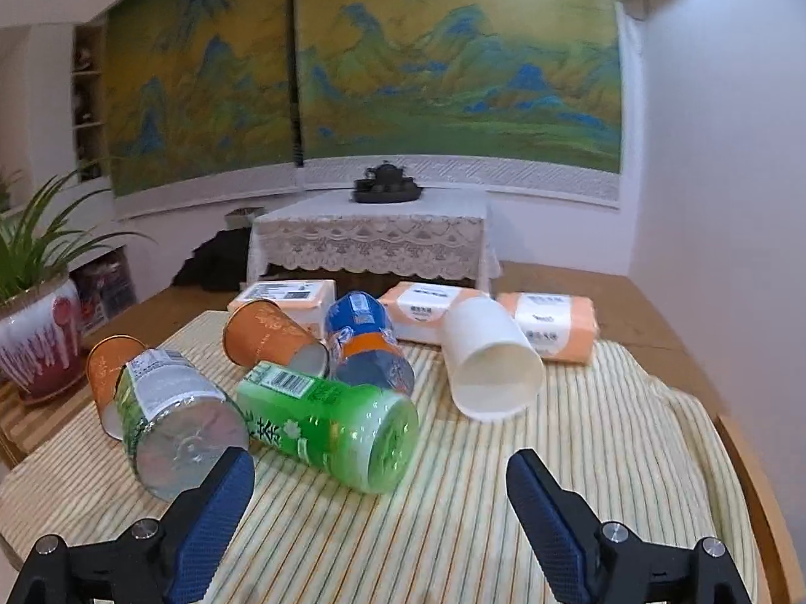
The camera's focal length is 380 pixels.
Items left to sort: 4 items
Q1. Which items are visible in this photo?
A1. The photo shows bottles, cups, tissue packs, a striped cloth, a potted plant and a table with a lace cloth.

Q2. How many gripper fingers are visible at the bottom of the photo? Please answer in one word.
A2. Two

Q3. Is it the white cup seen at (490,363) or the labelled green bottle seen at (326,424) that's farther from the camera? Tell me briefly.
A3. Looks like the white cup.

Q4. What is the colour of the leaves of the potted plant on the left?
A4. The leaves of the potted plant are green.

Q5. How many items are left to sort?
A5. 4 items

